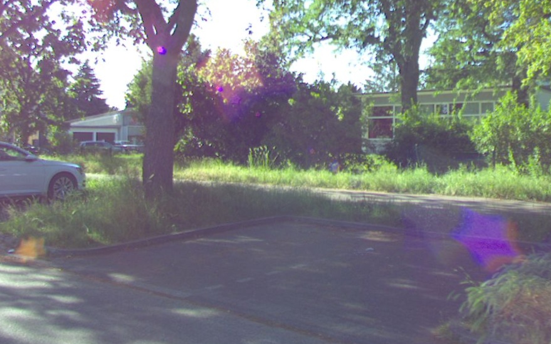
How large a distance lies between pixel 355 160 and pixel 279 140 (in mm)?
2930

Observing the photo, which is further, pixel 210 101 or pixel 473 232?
pixel 210 101

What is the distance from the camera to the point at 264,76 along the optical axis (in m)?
21.7

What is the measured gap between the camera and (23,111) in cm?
3368

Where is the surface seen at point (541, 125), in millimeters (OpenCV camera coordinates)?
(6755, -1153, 15835)

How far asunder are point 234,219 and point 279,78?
11.7 m

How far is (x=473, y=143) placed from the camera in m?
18.3

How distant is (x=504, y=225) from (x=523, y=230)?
307 mm

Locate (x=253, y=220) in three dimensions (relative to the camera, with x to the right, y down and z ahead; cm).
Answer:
(-37, 79, 1069)

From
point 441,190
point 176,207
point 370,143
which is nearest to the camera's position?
point 176,207

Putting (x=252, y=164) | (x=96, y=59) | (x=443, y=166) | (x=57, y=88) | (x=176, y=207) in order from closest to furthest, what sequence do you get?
(x=176, y=207), (x=96, y=59), (x=443, y=166), (x=252, y=164), (x=57, y=88)

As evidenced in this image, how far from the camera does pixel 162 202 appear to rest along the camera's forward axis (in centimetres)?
1045

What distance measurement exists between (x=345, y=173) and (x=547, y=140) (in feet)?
18.4

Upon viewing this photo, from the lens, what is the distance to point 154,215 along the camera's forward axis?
985cm

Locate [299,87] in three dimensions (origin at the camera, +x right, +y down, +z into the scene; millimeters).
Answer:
(837, -2912, 21852)

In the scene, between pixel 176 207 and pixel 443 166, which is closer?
pixel 176 207

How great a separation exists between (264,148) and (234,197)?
989 centimetres

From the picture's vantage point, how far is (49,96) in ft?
119

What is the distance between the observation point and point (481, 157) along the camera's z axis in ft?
60.0

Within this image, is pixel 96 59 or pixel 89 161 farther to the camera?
pixel 89 161

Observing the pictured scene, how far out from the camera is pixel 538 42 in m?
18.0

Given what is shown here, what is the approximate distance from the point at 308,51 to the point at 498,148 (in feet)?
66.6

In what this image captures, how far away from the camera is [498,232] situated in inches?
350
